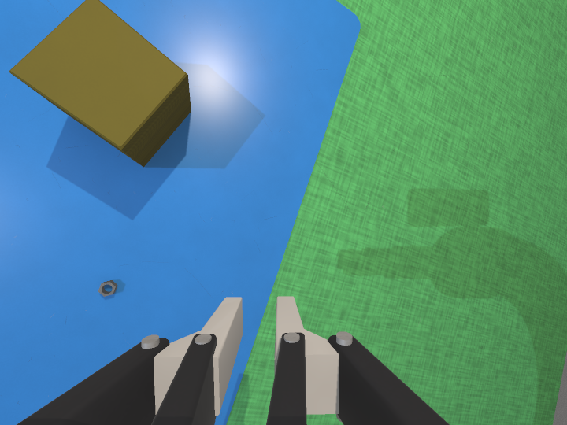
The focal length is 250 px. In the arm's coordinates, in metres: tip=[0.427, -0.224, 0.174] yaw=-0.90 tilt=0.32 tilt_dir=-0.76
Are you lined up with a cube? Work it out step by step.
Cube: at (109, 80)
Spot straight below the gripper: (230, 265)
Offset right in the picture ≈ -0.070 m
Offset up in the picture ≈ 0.118 m
Picture right, in the arm's axes = (cos(yaw), sin(yaw)) = (cos(-0.90), sin(-0.90)) = (0.622, -0.783)
Picture up, in the arm's axes = (-sin(yaw), cos(yaw)) = (0.783, 0.622)
Move = offset right × picture right + offset up × picture up = -0.070 × (0.622, -0.783) + 0.118 × (0.783, 0.622) = (0.049, 0.128) m
Goal = tip + move = (0.427, -0.224) + (0.049, 0.128) = (0.476, -0.096) m
Length of the move = √(0.049² + 0.128²) = 0.137 m
Lined up (within 0.02 m)? 0.137 ≥ 0.02, so no
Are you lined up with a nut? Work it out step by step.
Nut: at (107, 293)
Spot straight below the gripper: (230, 265)
Offset right in the picture ≈ -0.090 m
Offset up in the picture ≈ -0.013 m
Picture right, in the arm's axes = (cos(yaw), sin(yaw)) = (cos(-0.90), sin(-0.90)) = (0.622, -0.783)
Picture up, in the arm's axes = (-sin(yaw), cos(yaw)) = (0.783, 0.622)
Move = offset right × picture right + offset up × picture up = -0.090 × (0.622, -0.783) + (-0.013) × (0.783, 0.622) = (-0.066, 0.062) m
Goal = tip + move = (0.427, -0.224) + (-0.066, 0.062) = (0.361, -0.162) m
Length of the move = √((-0.066)² + 0.062²) = 0.091 m
Lined up (within 0.02 m)? 0.091 ≥ 0.02, so no
